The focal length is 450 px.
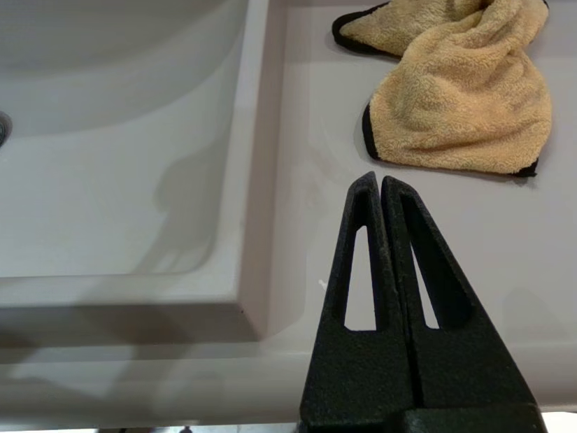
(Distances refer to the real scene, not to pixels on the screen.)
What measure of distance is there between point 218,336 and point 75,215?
0.608 ft

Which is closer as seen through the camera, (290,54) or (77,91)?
(290,54)

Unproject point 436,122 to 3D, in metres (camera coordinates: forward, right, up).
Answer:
(0.288, 0.098, 0.063)

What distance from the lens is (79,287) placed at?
23.0 cm

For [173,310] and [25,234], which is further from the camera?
[25,234]

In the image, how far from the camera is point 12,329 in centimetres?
25.2

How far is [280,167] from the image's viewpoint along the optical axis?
0.321 metres

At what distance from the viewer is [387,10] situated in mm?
354

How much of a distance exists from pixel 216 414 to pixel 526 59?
0.311 meters

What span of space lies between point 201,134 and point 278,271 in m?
0.147

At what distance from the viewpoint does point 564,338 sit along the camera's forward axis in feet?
0.770

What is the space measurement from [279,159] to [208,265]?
0.122m

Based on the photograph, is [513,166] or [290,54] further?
[290,54]

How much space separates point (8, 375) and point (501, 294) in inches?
11.06

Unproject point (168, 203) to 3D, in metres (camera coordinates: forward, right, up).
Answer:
(0.344, -0.087, 0.010)

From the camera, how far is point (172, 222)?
331 mm

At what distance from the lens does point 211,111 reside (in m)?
0.373

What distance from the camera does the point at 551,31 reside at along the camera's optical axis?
360mm

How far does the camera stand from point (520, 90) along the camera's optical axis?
0.961 feet

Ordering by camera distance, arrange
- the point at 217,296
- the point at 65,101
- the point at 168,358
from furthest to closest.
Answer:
the point at 65,101 → the point at 168,358 → the point at 217,296

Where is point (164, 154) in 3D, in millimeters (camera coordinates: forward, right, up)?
(377, -99, 50)

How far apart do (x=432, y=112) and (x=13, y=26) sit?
1.320 feet

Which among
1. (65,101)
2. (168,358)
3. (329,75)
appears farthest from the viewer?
(65,101)
